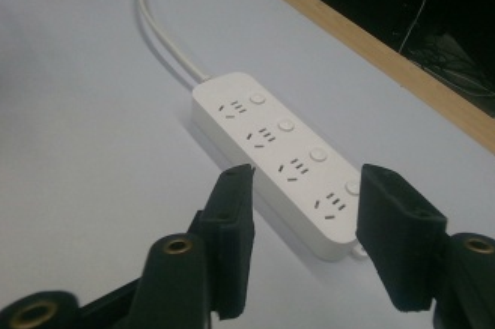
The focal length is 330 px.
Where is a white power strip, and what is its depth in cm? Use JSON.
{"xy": [283, 159], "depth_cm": 26.6}
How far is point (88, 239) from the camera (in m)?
0.234
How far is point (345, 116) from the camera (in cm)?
36.0
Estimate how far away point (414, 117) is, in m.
0.375
